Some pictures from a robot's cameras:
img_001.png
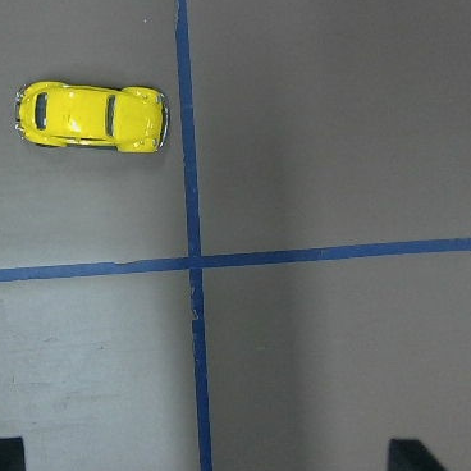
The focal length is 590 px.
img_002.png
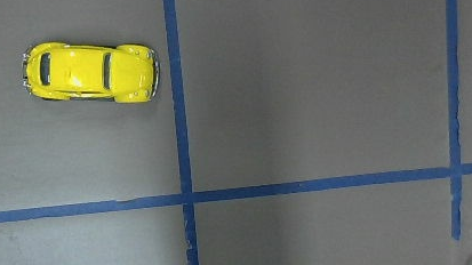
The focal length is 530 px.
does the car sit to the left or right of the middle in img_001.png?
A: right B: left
B
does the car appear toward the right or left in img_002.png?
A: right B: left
B
